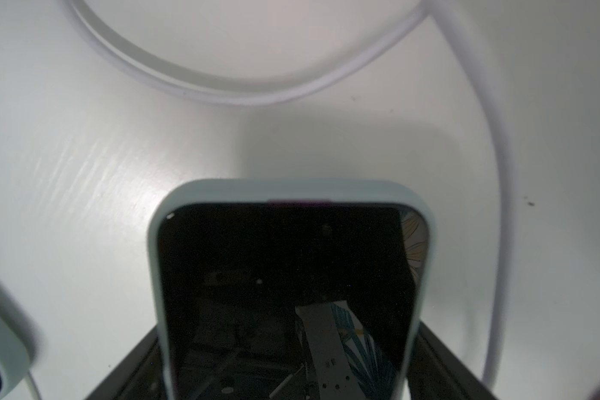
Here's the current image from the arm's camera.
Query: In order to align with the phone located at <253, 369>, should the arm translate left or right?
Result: Left.
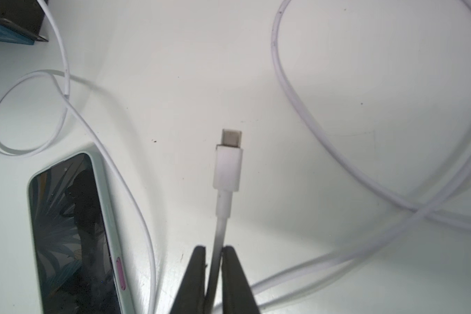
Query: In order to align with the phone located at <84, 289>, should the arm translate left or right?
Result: Left.
